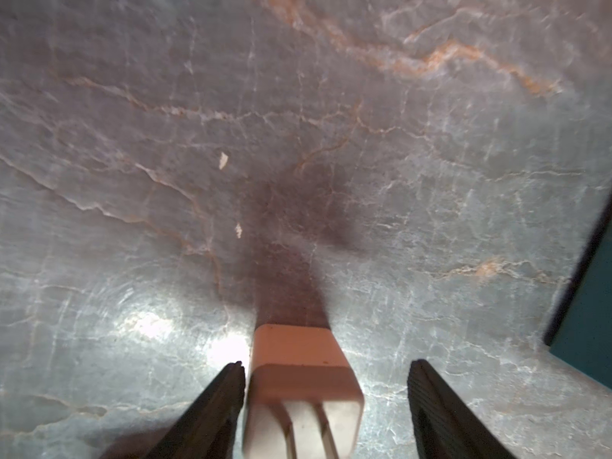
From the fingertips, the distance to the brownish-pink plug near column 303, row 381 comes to 1.0cm.
